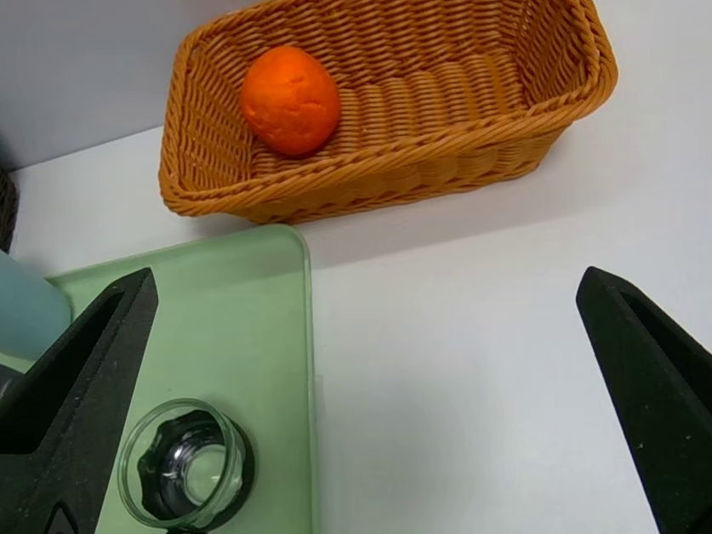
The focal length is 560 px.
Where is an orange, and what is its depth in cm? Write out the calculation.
Position in the image: (288, 88)
Edge pixels: (252, 62), (327, 138)
Span in pixels = √((327 - 252)² + (138 - 62)²) = 107 px
Real span ≈ 7.7 cm
Depth = focal length · real span / span in pixels = 560 · 7.7 / 107 = 40.3 cm
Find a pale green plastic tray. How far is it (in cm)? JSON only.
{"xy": [228, 358], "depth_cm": 40.6}
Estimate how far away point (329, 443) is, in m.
0.356
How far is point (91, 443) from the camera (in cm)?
9.1
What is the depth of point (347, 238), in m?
0.429
